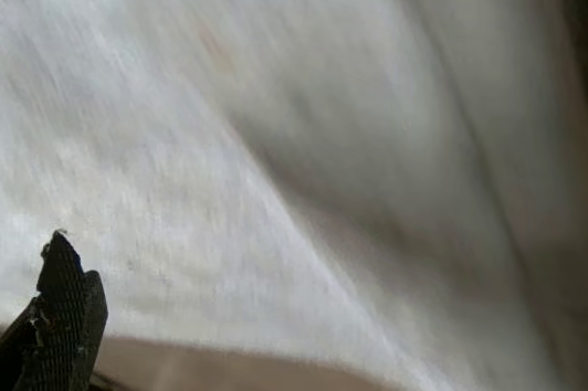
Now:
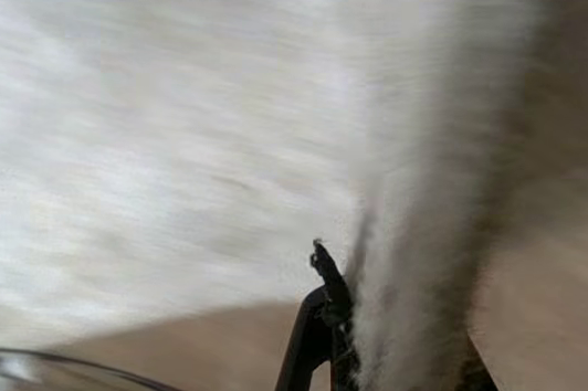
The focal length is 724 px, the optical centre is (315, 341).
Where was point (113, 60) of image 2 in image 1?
[14, 159]
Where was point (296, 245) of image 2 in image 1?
[203, 315]
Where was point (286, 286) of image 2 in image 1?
[199, 339]
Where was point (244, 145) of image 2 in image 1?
[145, 241]
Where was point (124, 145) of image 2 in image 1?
[34, 214]
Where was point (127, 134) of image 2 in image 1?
[35, 208]
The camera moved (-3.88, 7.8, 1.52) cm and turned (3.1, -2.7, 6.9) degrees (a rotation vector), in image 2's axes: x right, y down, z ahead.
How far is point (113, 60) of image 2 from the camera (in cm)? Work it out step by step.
Same point in image 1: (14, 159)
Lens distortion: small
Corrected for the turn = (14, 159) rotated by (-3.1, 2.7, -6.9) degrees = (39, 237)
Shift in y = 237 - 60 = 177 px
Pixels from centre = 237 - 341 = -104 px
Depth = (focal length * move down - pixels from centre * move ahead) / shift = (724 * 7.8 - (-104) * 1.52) / 177 = (5647.2 - (-158.08)) / 177 = 5805.28 / 177 = 32.8 cm
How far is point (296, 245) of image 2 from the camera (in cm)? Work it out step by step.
Same point in image 1: (203, 315)
Lens distortion: small
Corrected for the turn = (203, 315) rotated by (-3.1, 2.7, -6.9) degrees = (238, 366)
Shift in y = 366 - 245 = 121 px
Pixels from centre = 366 - 341 = 25 px
Depth = (focal length * move down - pixels from centre * move ahead) / shift = (724 * 7.8 - 25 * 1.52) / 121 = (5647.2 - 38) / 121 = 5609.2 / 121 = 46.4 cm
